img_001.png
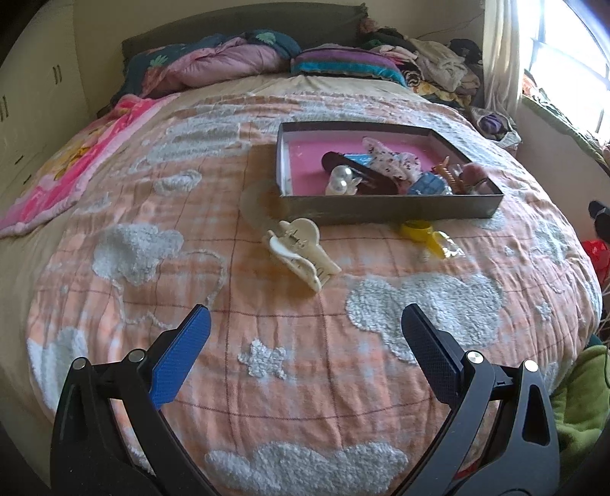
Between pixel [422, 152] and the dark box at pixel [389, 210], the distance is 0.23 metres.
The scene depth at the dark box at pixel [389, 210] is 0.23 metres.
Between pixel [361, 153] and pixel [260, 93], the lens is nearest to pixel [361, 153].
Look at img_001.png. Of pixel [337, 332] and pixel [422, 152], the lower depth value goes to pixel [337, 332].
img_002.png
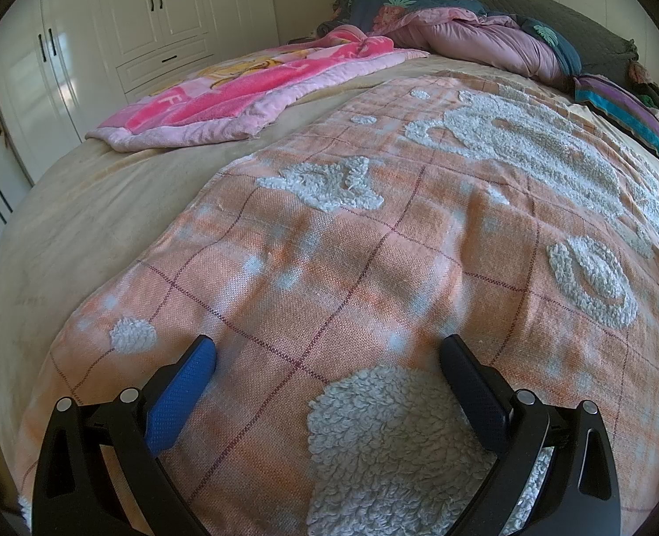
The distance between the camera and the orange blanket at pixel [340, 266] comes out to 0.11 metres.
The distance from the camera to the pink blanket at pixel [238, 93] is 0.30 metres.
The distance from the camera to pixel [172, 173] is 0.20 metres.
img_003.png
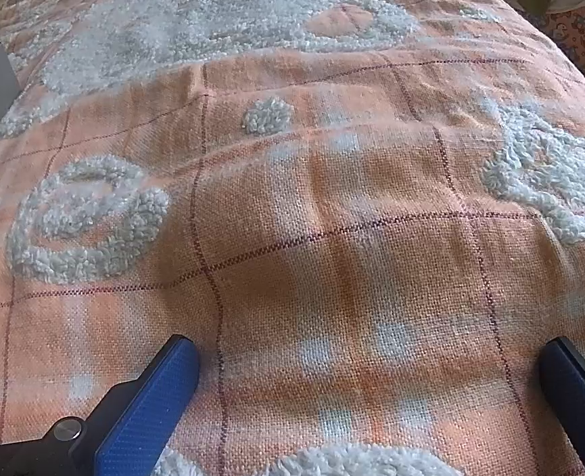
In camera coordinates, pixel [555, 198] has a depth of 0.10 metres.
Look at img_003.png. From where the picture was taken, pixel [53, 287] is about 0.11 metres away.
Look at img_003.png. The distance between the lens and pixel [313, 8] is 0.20 metres.
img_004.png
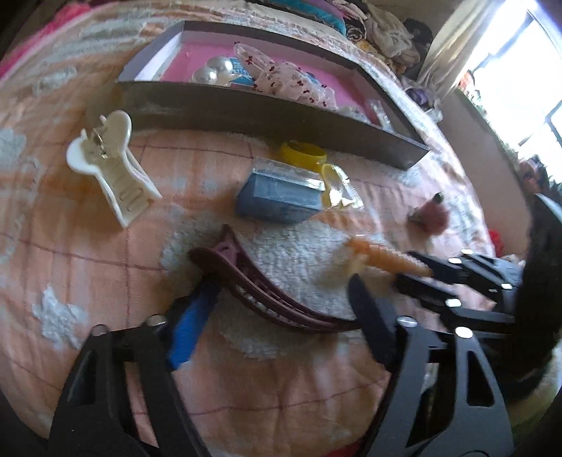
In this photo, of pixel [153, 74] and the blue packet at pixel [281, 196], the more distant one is pixel [153, 74].
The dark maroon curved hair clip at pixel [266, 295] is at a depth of 0.09 metres.
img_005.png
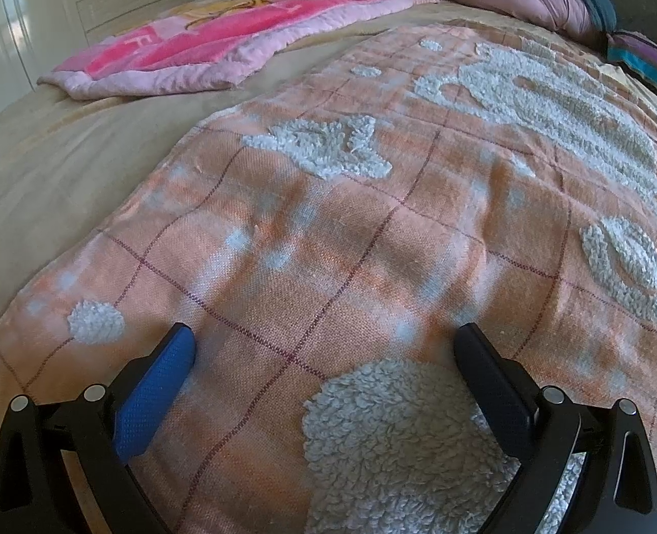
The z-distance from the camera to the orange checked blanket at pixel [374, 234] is 0.11 metres.
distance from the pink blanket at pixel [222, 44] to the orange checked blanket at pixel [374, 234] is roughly 0.28 metres
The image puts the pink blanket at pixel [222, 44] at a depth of 0.25 metres.
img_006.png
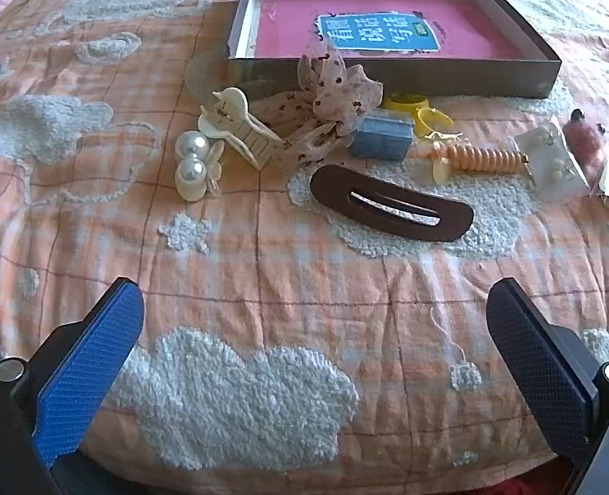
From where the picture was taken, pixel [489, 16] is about 0.42 metres away.
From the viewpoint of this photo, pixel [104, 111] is 0.33 metres away.
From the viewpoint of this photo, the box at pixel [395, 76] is 0.31 metres away.
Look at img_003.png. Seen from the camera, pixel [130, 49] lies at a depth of 0.22 metres.
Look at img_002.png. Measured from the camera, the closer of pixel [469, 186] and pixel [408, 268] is pixel [408, 268].
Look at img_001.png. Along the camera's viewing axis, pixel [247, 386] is 0.14 metres out.
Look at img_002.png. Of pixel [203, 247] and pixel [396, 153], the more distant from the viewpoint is pixel [396, 153].
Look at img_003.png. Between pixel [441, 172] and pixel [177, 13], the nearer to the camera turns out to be pixel [441, 172].
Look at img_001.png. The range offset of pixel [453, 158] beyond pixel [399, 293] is 0.14 metres.
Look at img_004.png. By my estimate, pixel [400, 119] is 0.23 metres from the camera.
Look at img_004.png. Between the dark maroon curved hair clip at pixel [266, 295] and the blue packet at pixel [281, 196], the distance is 0.05 metres.
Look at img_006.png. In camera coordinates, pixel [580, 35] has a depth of 0.41 metres.
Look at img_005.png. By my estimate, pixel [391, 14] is 0.40 metres from the camera.
